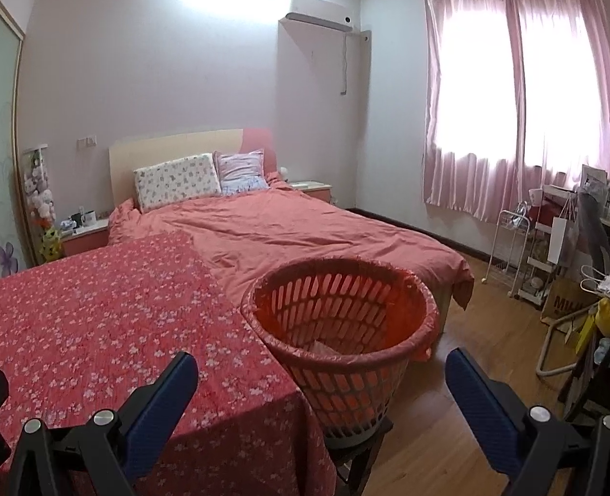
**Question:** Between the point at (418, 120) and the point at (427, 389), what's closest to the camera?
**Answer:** the point at (427, 389)

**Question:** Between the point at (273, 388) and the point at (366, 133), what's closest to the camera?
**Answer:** the point at (273, 388)

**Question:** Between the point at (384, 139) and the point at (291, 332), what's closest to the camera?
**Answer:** the point at (291, 332)

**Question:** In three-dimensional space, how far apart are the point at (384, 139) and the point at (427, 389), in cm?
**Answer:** ~250.9 cm

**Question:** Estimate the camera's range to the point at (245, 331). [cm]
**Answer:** ~30.7 cm

